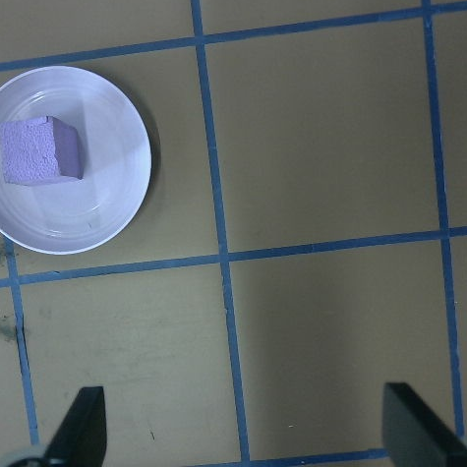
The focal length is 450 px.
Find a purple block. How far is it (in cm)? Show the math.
Pixel: (39, 146)
Edges: (1, 155), (77, 146)
Size in pixels = sqrt((77 - 1)^2 + (155 - 146)^2) = 77 px
Real size: about 7.6 cm
Depth = focal length * real size / size in pixels = 450 * 7.6 / 77 = 44.4 cm
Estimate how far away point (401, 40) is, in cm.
48.5
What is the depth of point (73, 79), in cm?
48.8
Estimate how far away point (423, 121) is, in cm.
48.7
